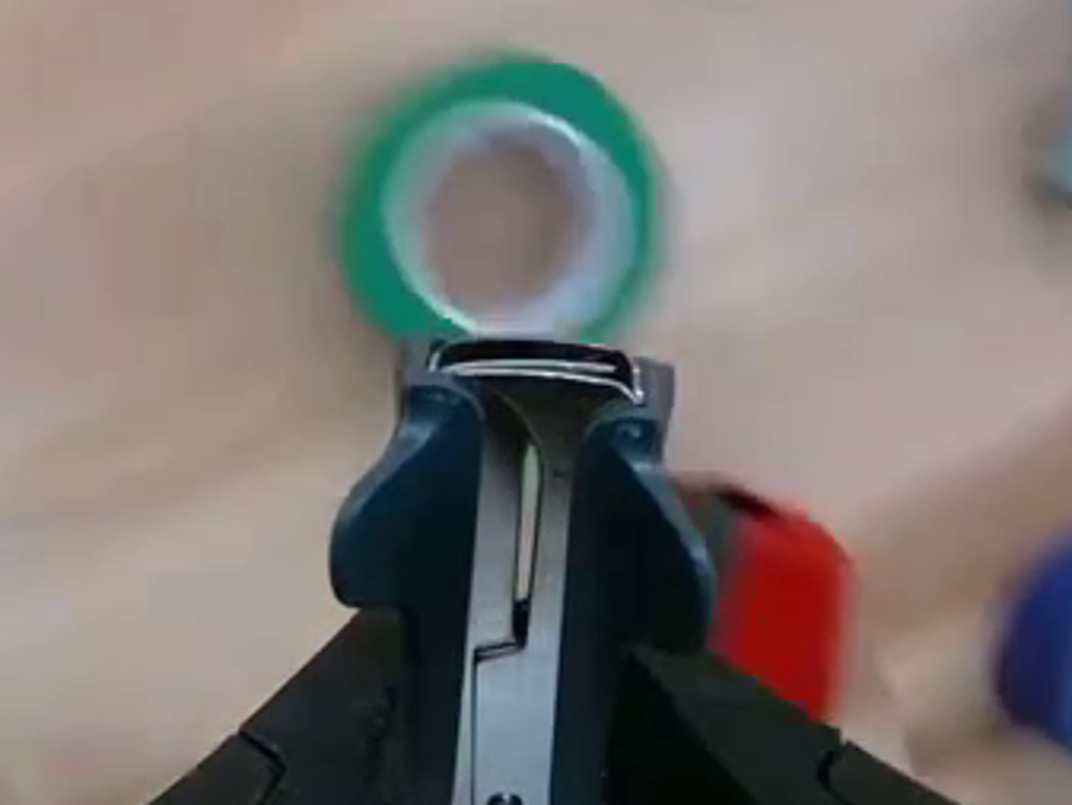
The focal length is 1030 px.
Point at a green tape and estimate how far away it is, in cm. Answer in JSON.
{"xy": [532, 97], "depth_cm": 18.7}
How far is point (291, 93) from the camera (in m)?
0.201
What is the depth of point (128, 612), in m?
0.220
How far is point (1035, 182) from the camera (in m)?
0.233
